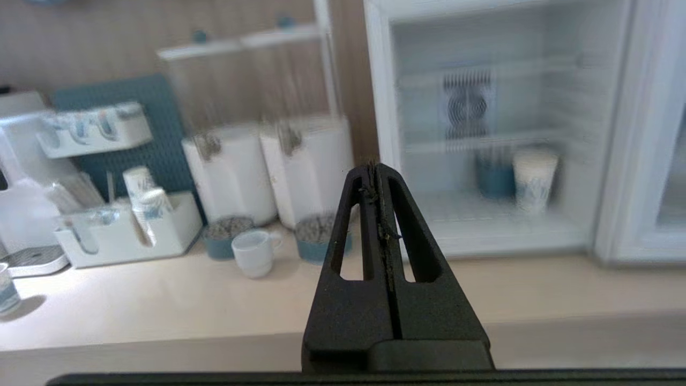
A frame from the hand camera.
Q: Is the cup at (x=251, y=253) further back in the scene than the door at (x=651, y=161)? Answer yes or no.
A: yes
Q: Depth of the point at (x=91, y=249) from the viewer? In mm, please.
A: 806
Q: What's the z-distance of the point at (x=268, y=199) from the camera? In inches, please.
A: 34.5
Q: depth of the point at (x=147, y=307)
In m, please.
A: 0.654
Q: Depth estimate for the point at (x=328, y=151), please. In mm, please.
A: 760
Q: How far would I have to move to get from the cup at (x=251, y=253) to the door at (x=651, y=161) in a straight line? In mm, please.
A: 659
